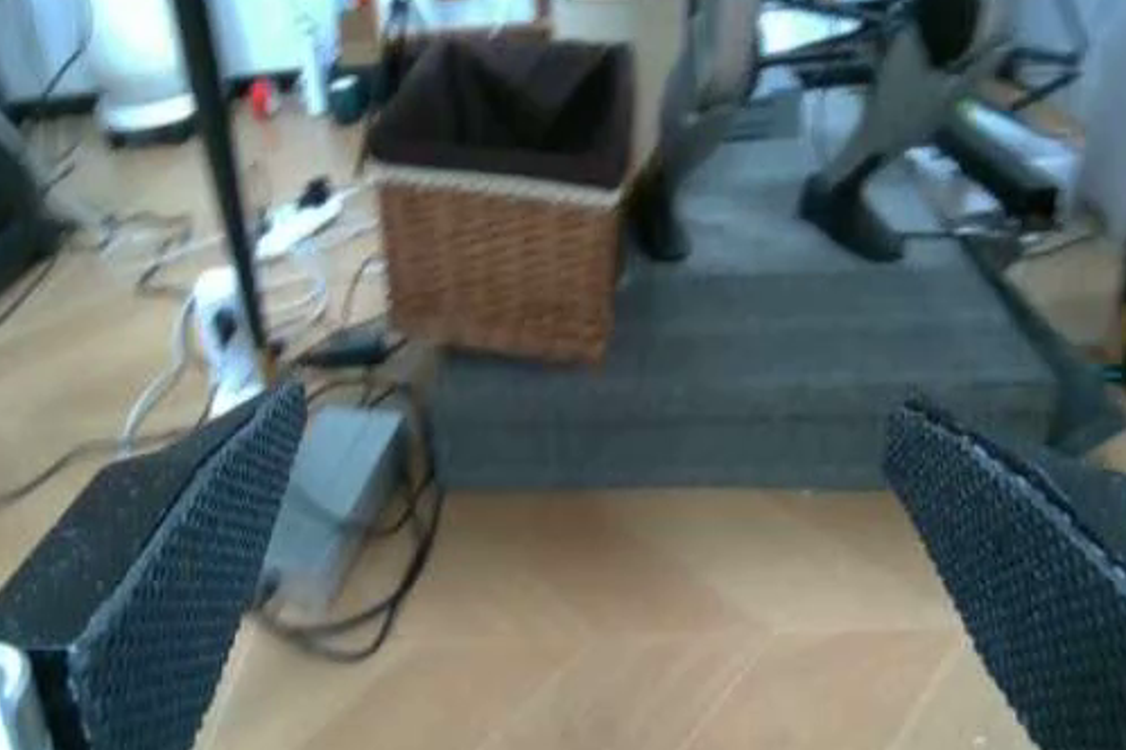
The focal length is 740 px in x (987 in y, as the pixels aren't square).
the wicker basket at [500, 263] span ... 0.29 m.
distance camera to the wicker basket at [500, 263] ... 0.95 m.
